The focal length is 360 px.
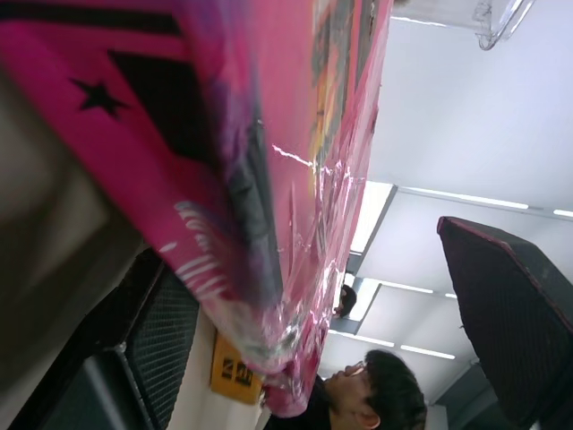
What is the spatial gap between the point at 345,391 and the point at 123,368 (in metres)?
1.01

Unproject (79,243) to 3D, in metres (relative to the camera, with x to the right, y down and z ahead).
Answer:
(-0.043, 0.006, 0.072)

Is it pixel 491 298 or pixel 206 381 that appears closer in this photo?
pixel 491 298

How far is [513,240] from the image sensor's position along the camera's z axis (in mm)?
74

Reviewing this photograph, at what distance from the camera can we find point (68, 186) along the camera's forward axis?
67 millimetres

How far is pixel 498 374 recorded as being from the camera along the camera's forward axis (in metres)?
0.07

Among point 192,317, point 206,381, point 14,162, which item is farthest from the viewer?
point 206,381

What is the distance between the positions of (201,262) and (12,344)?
0.123 ft

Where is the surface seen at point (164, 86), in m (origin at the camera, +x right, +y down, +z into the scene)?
(-0.017, -0.018, 0.048)

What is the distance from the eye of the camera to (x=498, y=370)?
73 mm

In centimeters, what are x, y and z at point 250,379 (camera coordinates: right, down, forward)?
(-1.8, 7.8, 16.8)

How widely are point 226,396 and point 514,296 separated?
0.15 meters

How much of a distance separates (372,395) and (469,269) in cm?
97.6

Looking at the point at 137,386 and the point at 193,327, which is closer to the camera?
the point at 137,386

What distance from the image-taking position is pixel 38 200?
61 millimetres

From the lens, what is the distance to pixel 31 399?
2.06 inches

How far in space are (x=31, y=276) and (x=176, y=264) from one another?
0.03 meters

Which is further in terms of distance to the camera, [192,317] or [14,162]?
[192,317]

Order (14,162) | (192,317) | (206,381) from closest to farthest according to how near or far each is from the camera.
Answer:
(14,162)
(192,317)
(206,381)

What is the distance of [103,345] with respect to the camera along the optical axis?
0.06 meters

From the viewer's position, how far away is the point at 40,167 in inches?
2.39

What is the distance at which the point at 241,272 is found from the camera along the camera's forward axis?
0.06m

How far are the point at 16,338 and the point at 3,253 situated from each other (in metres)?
0.02
